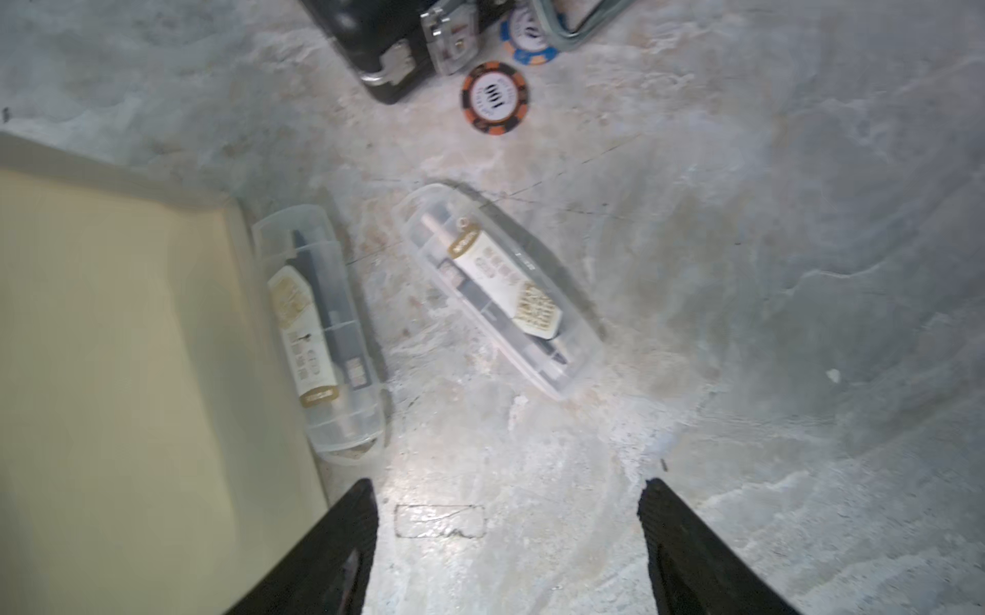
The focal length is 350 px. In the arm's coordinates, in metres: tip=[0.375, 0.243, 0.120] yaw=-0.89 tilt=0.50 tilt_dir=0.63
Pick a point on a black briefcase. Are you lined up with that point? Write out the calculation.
Black briefcase: at (398, 39)
Going straight down, the gripper lands at: (495, 401)
Offset right in the picture ≈ -0.048 m
Offset up in the picture ≈ 0.169 m
Picture right, in the arm's axes = (cos(yaw), sin(yaw)) = (cos(-0.89), sin(-0.89)) = (0.629, -0.777)
Picture up, in the arm's axes = (-sin(yaw), cos(yaw)) = (0.777, 0.629)
Move = offset right × picture right + offset up × picture up = -0.048 × (0.629, -0.777) + 0.169 × (0.777, 0.629) = (0.101, 0.144) m
New position = tip + move = (0.375, 0.243) + (0.101, 0.144) = (0.476, 0.387) m
Length of the move = √(0.101² + 0.144²) = 0.176 m
Lined up (within 0.02 m)? 0.176 ≥ 0.02, so no
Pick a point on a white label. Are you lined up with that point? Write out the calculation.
White label: at (302, 334)
Going straight down, the gripper lands at: (495, 401)
Offset right in the picture ≈ -0.106 m
Offset up in the picture ≈ 0.039 m
Picture right, in the arm's axes = (cos(yaw), sin(yaw)) = (cos(-0.89), sin(-0.89)) = (0.629, -0.777)
Picture up, in the arm's axes = (-sin(yaw), cos(yaw)) = (0.777, 0.629)
Move = offset right × picture right + offset up × picture up = -0.106 × (0.629, -0.777) + 0.039 × (0.777, 0.629) = (-0.036, 0.107) m
New position = tip + move = (0.375, 0.243) + (-0.036, 0.107) = (0.339, 0.350) m
Length of the move = √((-0.036)² + 0.107²) = 0.113 m
Lined up (within 0.02 m)? 0.113 ≥ 0.02, so no
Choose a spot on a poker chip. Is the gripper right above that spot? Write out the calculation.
Poker chip: at (494, 88)
Going straight down, the gripper lands at: (495, 401)
Offset right in the picture ≈ -0.003 m
Offset up in the picture ≈ 0.177 m
Picture right, in the arm's axes = (cos(yaw), sin(yaw)) = (cos(-0.89), sin(-0.89)) = (0.629, -0.777)
Picture up, in the arm's axes = (-sin(yaw), cos(yaw)) = (0.777, 0.629)
Move = offset right × picture right + offset up × picture up = -0.003 × (0.629, -0.777) + 0.177 × (0.777, 0.629) = (0.136, 0.114) m
New position = tip + move = (0.375, 0.243) + (0.136, 0.114) = (0.511, 0.357) m
Length of the move = √(0.136² + 0.114²) = 0.177 m
Lined up (within 0.02 m)? 0.177 ≥ 0.02, so no
